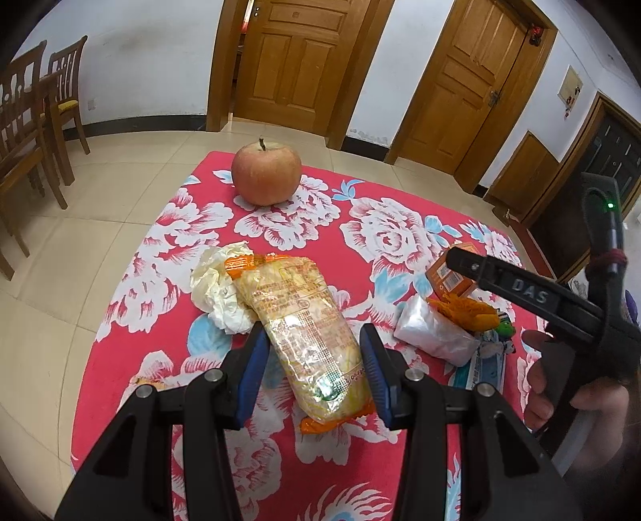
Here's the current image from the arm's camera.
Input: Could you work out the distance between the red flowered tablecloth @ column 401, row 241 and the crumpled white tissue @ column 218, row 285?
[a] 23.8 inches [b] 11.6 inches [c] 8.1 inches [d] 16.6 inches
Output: c
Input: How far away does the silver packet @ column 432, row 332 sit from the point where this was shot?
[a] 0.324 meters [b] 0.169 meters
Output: b
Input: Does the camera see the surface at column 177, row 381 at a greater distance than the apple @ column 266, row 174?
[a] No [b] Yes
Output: a
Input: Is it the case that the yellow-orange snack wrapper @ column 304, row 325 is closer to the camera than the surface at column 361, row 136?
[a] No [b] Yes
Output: b
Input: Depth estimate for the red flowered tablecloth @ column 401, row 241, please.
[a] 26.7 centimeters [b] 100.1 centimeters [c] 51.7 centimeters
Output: a
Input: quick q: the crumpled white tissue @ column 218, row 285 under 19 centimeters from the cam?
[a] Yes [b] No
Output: a
